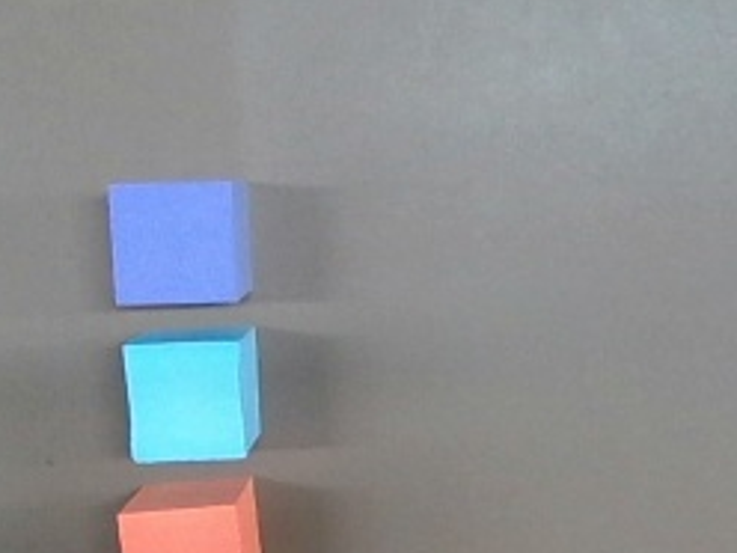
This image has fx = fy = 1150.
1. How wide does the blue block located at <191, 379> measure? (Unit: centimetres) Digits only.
6.4
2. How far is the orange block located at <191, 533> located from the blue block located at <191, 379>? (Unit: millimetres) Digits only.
81
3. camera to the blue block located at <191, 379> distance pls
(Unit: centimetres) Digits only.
58.2
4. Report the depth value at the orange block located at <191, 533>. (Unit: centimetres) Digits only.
59.3
